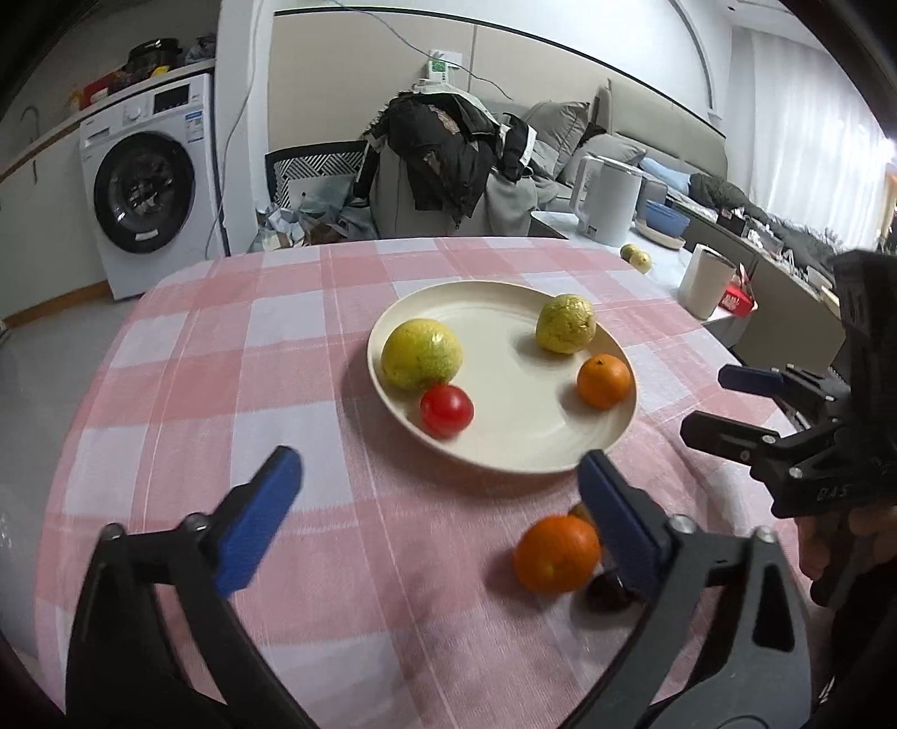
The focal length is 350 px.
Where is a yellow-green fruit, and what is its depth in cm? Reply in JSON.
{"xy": [421, 353], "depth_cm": 20.2}
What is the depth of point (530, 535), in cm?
13.8
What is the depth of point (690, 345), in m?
0.323
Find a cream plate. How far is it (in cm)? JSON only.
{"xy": [521, 442], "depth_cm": 20.7}
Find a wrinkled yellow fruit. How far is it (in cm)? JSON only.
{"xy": [565, 324], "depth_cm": 25.2}
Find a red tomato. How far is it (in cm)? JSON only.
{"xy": [447, 410], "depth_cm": 19.1}
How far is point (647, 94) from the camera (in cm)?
157.9
